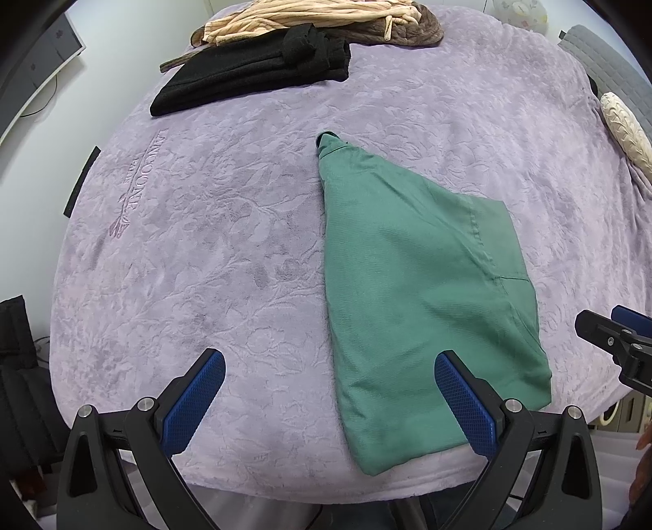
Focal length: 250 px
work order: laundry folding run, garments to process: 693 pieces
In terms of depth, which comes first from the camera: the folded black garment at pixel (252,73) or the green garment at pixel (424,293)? the green garment
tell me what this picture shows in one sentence a folded green garment lies on a pale purple blanket, with black robot grippers reaching in from the bottom and right and more folded clothes at the far end.
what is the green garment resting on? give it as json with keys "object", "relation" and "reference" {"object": "green garment", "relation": "on", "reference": "pale purple blanket"}
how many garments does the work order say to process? 693 pieces
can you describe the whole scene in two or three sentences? a surface covered with a pale purple, textured blanket fills most of the view, with a green garment folded on it. at the far end there's a small pile of folded clothes in black, cream and brown. black robot grippers with blue pads come in from the bottom and the right edge.
